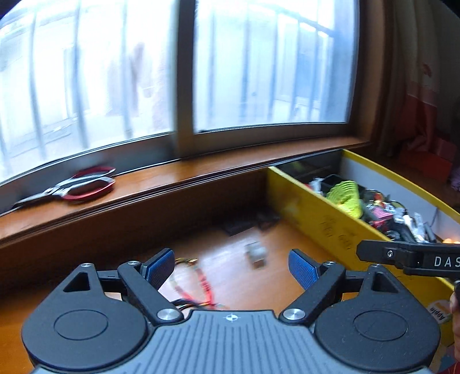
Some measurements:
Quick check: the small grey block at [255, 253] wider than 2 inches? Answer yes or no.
No

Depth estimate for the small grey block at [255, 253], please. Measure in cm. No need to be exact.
33 centimeters

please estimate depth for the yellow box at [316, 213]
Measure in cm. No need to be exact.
35 centimeters

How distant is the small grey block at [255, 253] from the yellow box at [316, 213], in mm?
126 millimeters

